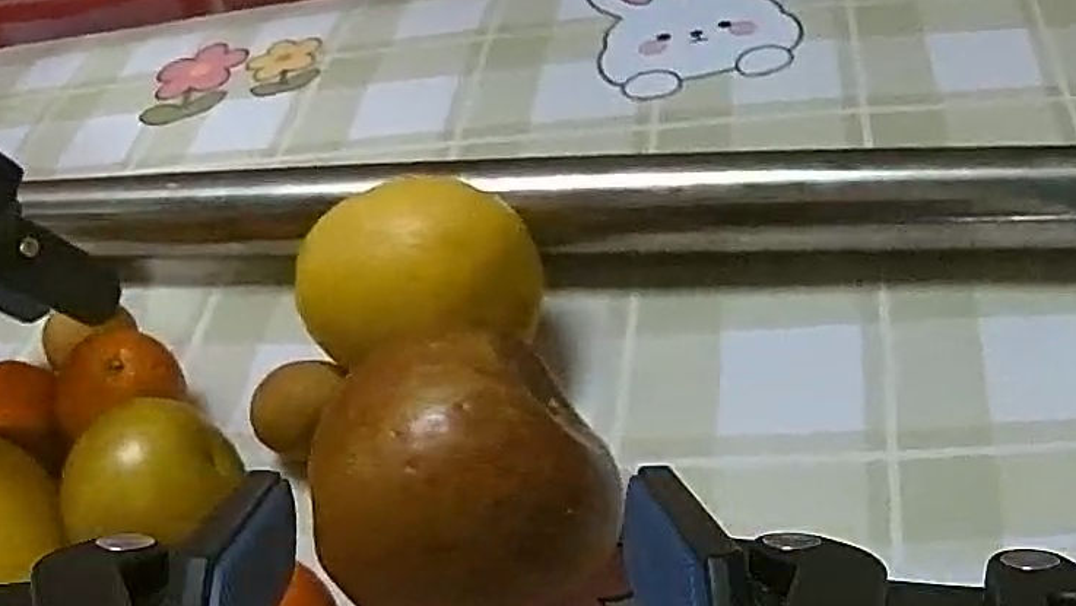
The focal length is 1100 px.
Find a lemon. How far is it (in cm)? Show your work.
Position in the image: (408, 253)
Edges: (295, 286), (534, 245)
Size in the image = √((534 - 295)² + (286 - 245)²) = 242 px
Real size ≈ 5.9 cm
Depth = focal length × real size / size in the image = 1100 × 5.9 / 242 = 26.8 cm
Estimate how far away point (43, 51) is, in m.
0.503
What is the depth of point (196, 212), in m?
0.326
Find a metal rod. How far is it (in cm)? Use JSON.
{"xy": [1008, 194], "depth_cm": 24.2}
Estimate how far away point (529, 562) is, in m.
0.194
